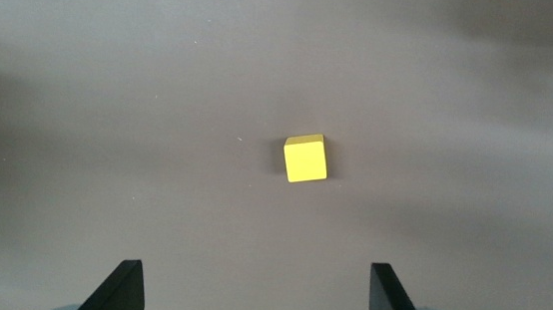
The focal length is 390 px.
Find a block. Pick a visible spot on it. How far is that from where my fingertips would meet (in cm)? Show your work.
Where the fingertips would meet: at (260, 272), depth ~ 16.4 cm
Block: at (304, 151), depth ~ 48.2 cm
Ahead = object depth - fingertip depth = 48.2 - 16.4 = 31.8 cm
Right of the fingertips ~ 3.4 cm
Down from the fingertips ~ -3.6 cm
Distance = sqrt(ahead**2 + right**2 + down**2) = sqrt(31.8**2 + 3.4**2 + (-3.6)**2) = 32.2 cm
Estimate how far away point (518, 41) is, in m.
0.477
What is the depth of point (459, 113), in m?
0.502
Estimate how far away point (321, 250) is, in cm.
56.1
